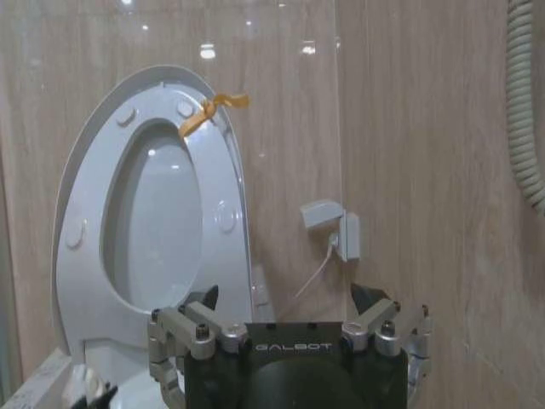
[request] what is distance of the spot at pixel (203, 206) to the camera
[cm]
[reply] 53.4 cm.
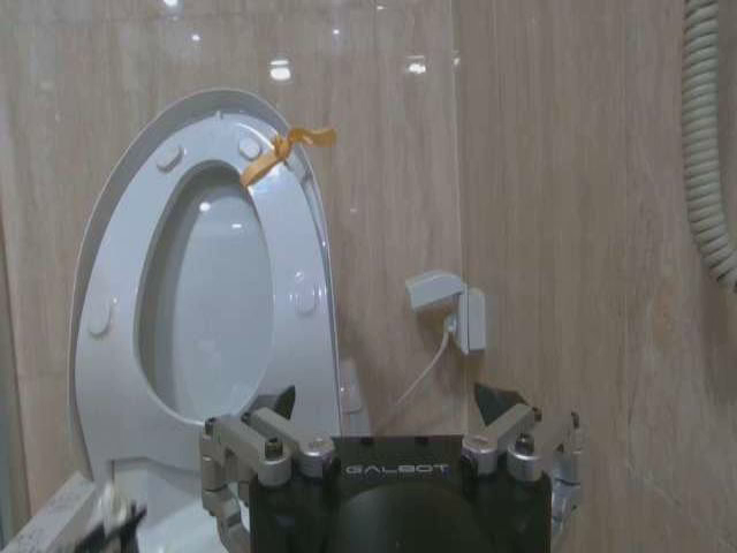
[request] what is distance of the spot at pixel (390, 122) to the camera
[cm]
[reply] 85.2 cm.
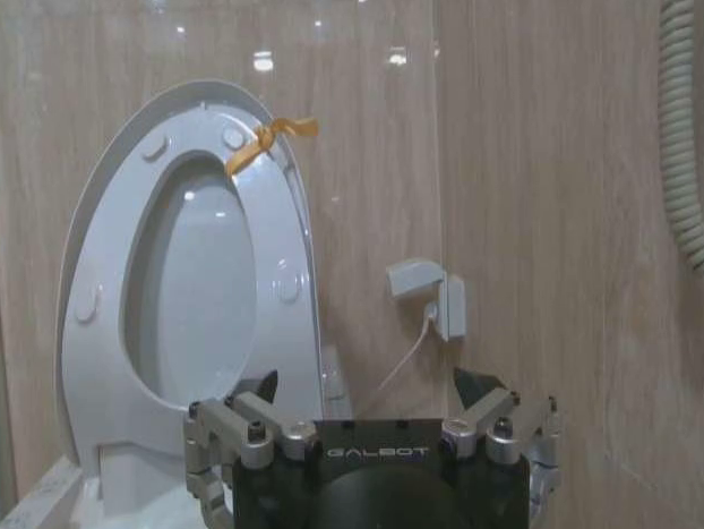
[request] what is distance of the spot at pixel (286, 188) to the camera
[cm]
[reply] 56.4 cm.
